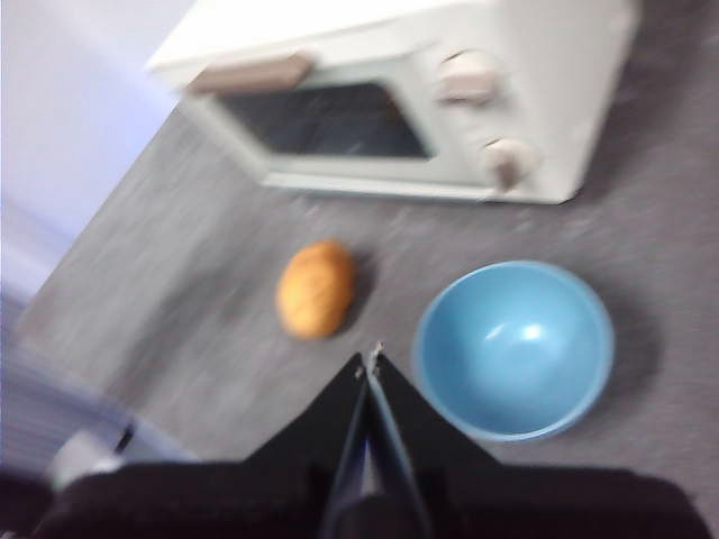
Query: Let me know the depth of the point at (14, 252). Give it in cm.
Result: About 130.6cm.
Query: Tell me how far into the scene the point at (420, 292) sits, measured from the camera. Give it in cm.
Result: About 44.5cm.
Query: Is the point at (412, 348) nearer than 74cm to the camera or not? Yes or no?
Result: Yes.
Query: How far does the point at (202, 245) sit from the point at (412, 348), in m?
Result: About 0.355m.
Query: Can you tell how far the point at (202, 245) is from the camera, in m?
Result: About 0.654m.
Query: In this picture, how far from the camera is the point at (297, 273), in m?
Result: About 0.449m.
